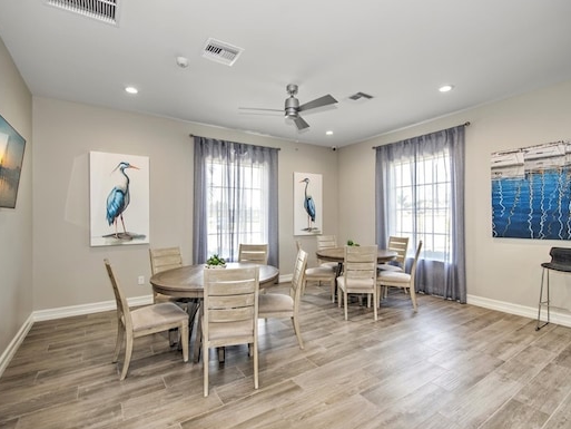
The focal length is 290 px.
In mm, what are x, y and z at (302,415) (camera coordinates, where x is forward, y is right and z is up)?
(1954, 114, -1351)

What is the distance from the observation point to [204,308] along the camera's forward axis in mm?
2183

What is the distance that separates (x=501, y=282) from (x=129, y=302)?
5309mm

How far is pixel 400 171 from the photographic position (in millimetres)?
5273

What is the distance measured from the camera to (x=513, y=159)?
3.81 metres

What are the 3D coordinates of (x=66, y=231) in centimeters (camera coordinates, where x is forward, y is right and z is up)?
(390, -293, -22)

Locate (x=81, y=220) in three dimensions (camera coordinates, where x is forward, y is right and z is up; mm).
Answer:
(3991, -2782, -75)

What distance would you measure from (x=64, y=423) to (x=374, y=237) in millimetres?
5052

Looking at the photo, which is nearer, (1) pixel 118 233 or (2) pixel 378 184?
(1) pixel 118 233

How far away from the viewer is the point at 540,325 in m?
3.39

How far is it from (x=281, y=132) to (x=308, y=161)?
3.39 feet

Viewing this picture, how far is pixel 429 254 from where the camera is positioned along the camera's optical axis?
4817 millimetres

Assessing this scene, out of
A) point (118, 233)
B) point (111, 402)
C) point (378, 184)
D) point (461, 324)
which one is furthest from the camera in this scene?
point (378, 184)

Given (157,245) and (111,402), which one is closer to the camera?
(111,402)

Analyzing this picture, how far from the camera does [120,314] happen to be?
2.61 meters

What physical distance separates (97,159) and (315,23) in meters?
3.42

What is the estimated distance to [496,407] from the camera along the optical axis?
201 centimetres

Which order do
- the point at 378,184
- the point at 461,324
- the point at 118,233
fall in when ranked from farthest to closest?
1. the point at 378,184
2. the point at 118,233
3. the point at 461,324

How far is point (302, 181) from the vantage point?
19.6 feet

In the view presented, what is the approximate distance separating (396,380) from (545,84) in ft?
12.7

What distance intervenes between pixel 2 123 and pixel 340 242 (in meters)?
5.64

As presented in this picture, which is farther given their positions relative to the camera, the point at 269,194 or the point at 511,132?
the point at 269,194

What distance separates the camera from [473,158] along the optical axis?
4.24 m
